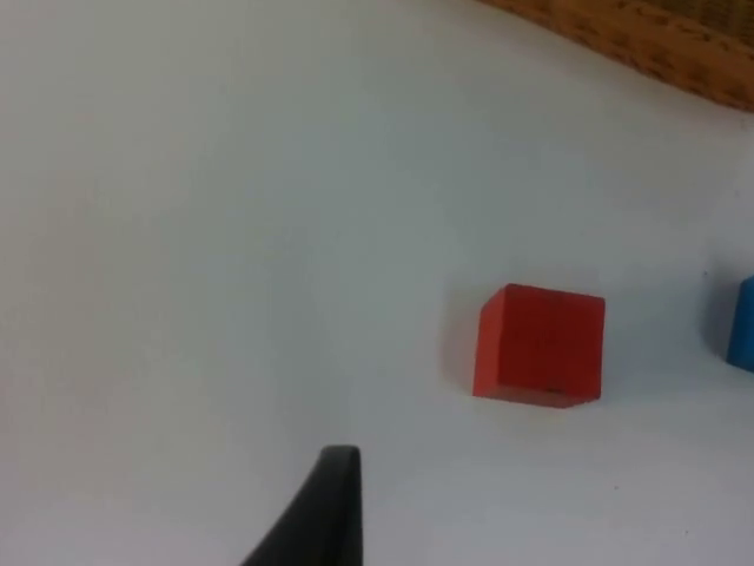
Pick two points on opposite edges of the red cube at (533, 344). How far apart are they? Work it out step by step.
Actual size ≈ 6.0 cm
Opposite edges: (479, 339), (601, 352)
Size in pixels = √((601 − 479)² + (352 − 339)²) = 123 px
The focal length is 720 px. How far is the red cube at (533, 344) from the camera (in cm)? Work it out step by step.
Distance from the camera = focal length × actual size / size in pixels = 720 × 6.0 / 123 = 35.1 cm
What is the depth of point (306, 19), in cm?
42.7
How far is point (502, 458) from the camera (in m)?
0.370
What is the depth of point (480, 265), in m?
0.396
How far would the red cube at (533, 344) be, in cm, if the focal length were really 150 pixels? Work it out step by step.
Distance from the camera = focal length × actual size / size in pixels = 150 × 6.0 / 123 = 7.3 cm
